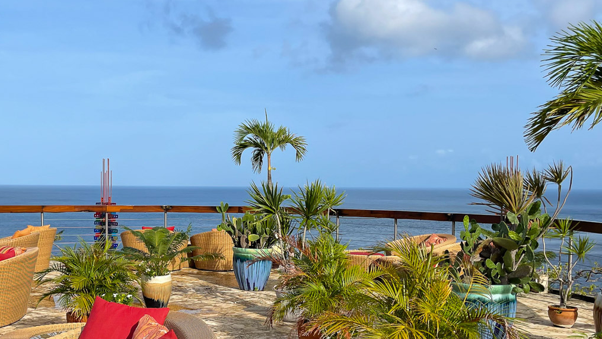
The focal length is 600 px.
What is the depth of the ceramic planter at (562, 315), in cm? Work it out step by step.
Endpoints: (548, 315), (577, 315)
Real size: about 27.3 cm
Size in the image = 577 - 548 = 29 px
Distance from the camera = focal length * real size / size in the image = 600 * 27.3 / 29 = 564.8 cm
